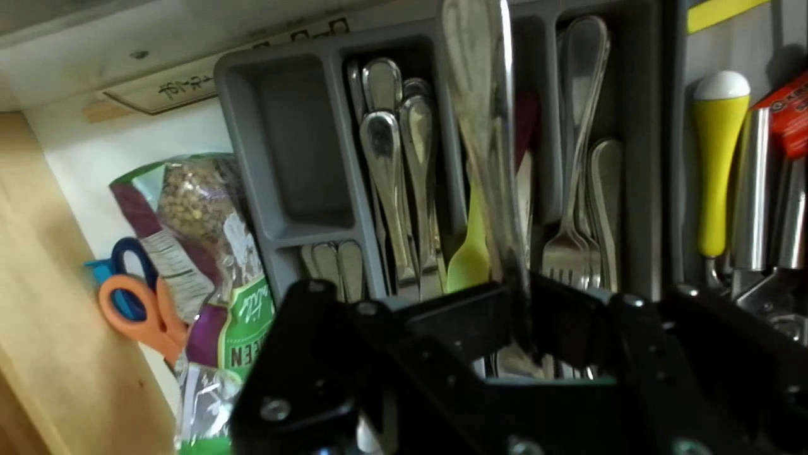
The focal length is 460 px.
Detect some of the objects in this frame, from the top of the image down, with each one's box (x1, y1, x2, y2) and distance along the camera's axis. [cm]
gray cutlery tray: [215, 0, 662, 301]; 31.3 cm
silver fork: [559, 16, 610, 288]; 27.6 cm
silver butter knife: [362, 58, 415, 258]; 28.3 cm
silver butter knife: [347, 60, 392, 292]; 28.2 cm
yellow handled utensil: [694, 71, 751, 259]; 26.8 cm
silver butter knife: [398, 95, 443, 301]; 28.5 cm
silver butter knife: [360, 111, 419, 301]; 28.6 cm
silver fork: [542, 151, 591, 289]; 31.8 cm
plastic food bag: [110, 154, 275, 454]; 27.1 cm
yellow-green plastic spoon: [446, 179, 490, 293]; 31.4 cm
blue scissors: [85, 237, 158, 322]; 36.6 cm
orange scissors: [98, 274, 187, 368]; 36.7 cm

